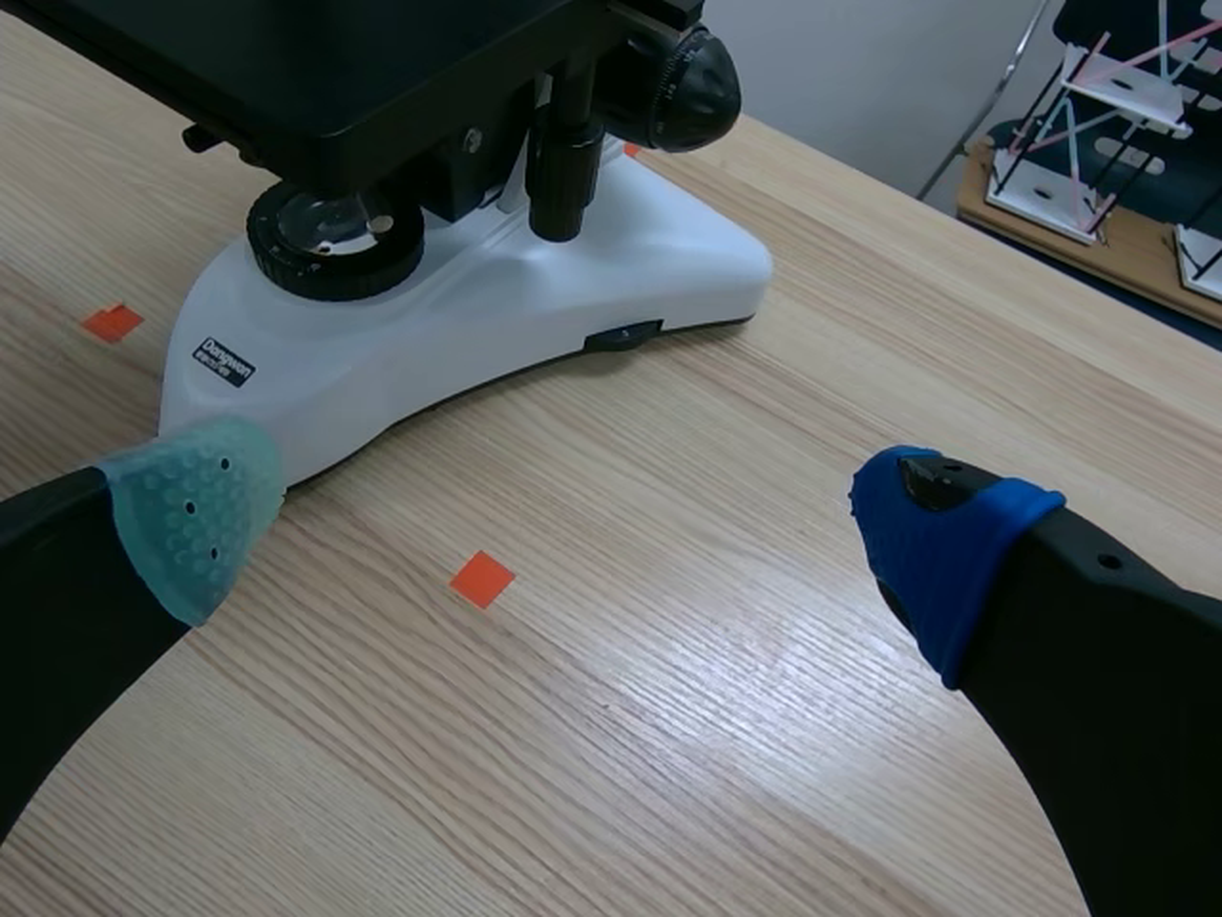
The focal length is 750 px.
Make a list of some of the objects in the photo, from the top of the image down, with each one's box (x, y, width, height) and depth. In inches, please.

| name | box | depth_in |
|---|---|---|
| white and black microscope | [0, 0, 771, 483] | 11.1 |
| orange square sticker | [451, 552, 65, 57] | 12.0 |

